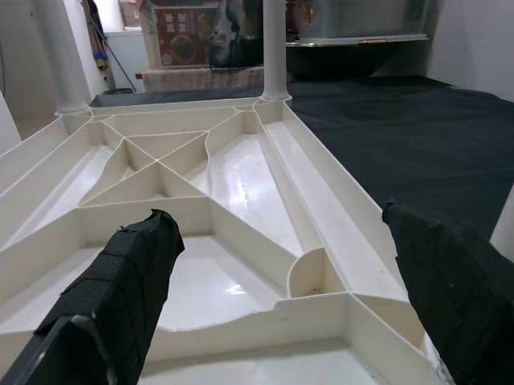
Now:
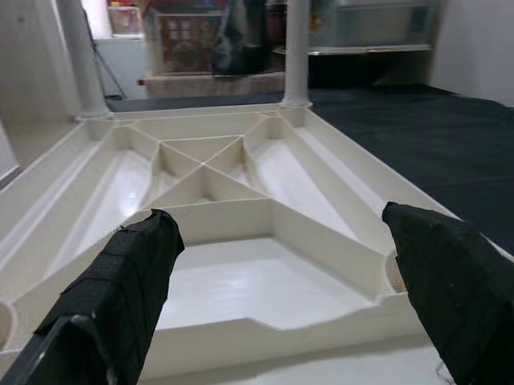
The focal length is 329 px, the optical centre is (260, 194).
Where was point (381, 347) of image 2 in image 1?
[280, 350]
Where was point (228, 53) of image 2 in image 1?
[225, 45]
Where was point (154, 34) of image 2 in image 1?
[152, 27]
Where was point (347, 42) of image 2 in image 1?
[340, 33]
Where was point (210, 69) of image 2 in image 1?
[208, 62]
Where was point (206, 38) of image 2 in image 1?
[203, 31]
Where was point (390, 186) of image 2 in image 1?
[341, 184]
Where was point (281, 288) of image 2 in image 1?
[203, 287]
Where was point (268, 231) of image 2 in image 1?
[209, 229]
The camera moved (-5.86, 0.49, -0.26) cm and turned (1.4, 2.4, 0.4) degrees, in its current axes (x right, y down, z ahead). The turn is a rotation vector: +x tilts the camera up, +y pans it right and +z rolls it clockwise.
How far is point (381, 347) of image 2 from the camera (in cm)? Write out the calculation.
Match in image 1: (280, 350)
Lens distortion: small
Corrected for the turn = (280, 350) rotated by (-1.4, -2.4, -0.4) degrees = (267, 360)
Shift in x = 267 - 381 = -114 px
Pixels from centre = 267 - 260 = 7 px
Depth = (focal length · move right - pixels from centre · move ahead) / shift = (329 · (-5.86) - 7 · (-0.26)) / (-114) = (-1927.94 - (-1.82)) / (-114) = -1926.12 / (-114) = 16.9 cm
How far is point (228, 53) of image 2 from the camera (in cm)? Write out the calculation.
Match in image 1: (225, 45)
Lens distortion: small
Corrected for the turn = (225, 45) rotated by (-1.4, -2.4, -0.4) degrees = (210, 54)
Shift in x = 210 - 228 = -18 px
Pixels from centre = 210 - 260 = -50 px
Depth = (focal length · move right - pixels from centre · move ahead) / shift = (329 · (-5.86) - (-50) · (-0.26)) / (-18) = (-1927.94 - 13) / (-18) = -1940.94 / (-18) = 107.8 cm
